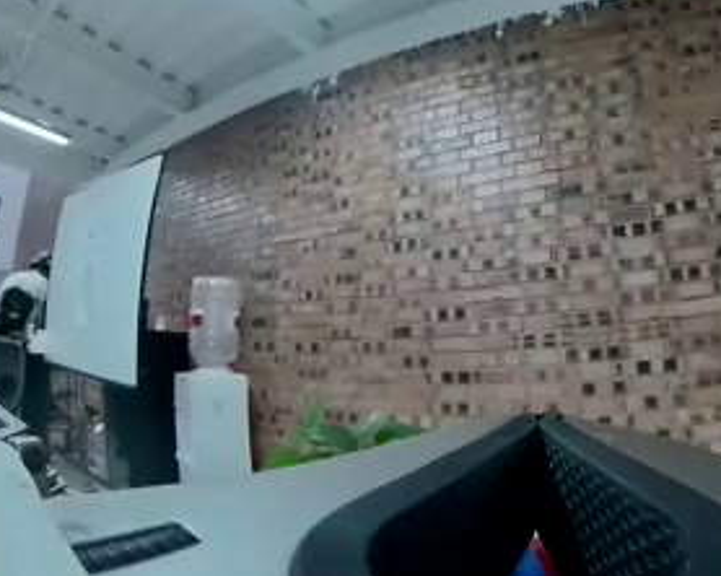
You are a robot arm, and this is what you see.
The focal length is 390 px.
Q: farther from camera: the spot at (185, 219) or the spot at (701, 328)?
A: spot at (185, 219)
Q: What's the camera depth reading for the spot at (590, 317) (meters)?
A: 1.29
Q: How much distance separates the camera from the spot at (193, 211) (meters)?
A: 3.11
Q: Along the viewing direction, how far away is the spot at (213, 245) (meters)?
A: 2.85
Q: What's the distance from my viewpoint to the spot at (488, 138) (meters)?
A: 1.63
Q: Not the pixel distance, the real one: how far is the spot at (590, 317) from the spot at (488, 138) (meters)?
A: 0.93
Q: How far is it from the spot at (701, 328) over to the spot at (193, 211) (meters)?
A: 3.28
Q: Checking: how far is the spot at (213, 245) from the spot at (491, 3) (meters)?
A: 2.33
